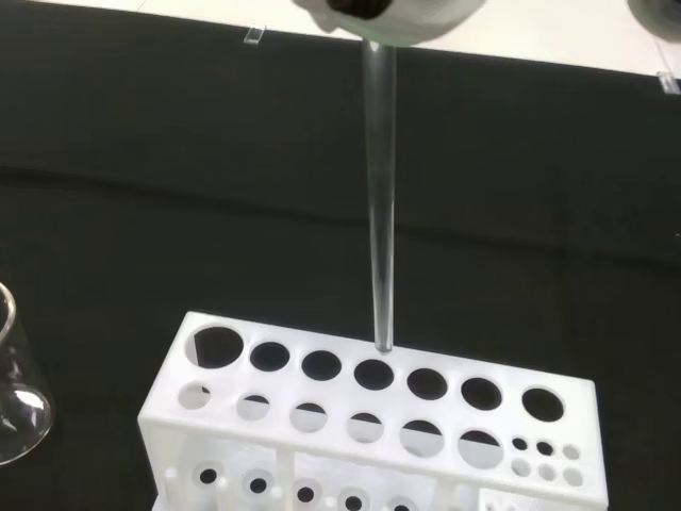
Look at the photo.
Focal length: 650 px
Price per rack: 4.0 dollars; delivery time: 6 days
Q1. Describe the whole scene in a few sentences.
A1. A white plastic rack with rows of round holes stands on a black surface. A clear tube points down toward the back edge of the rack from the top of the view, and part of a clear glass container shows at the left edge.

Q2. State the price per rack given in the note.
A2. 4.0 dollars

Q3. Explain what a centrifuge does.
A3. A centrifuge spins samples quickly to separate their parts by density.

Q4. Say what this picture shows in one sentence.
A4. The picture shows a clear tube held above a white test tube rack on a dark surface, with a glass container partly visible at the left.

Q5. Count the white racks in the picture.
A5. There is one white rack.

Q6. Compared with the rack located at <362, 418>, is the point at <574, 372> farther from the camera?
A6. yes

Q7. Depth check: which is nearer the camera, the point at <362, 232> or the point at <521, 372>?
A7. the point at <521, 372>

